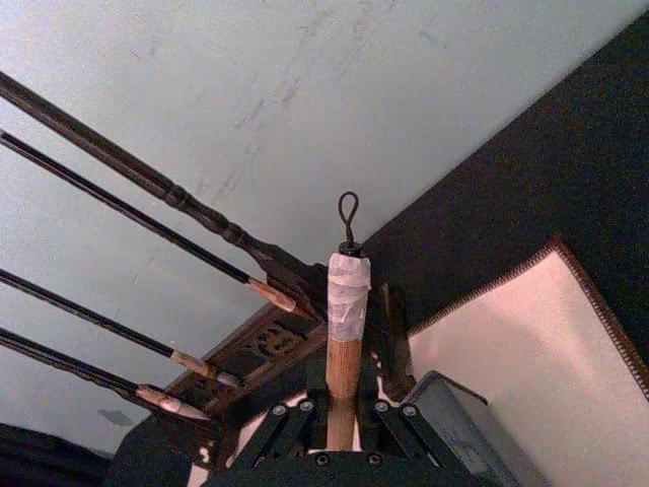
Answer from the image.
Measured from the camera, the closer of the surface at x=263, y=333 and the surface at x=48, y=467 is the surface at x=263, y=333.
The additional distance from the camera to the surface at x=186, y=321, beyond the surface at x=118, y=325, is 27.5 cm.
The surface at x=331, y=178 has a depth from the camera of 40.9 cm.
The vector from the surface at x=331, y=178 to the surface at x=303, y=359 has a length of 18.9 cm.
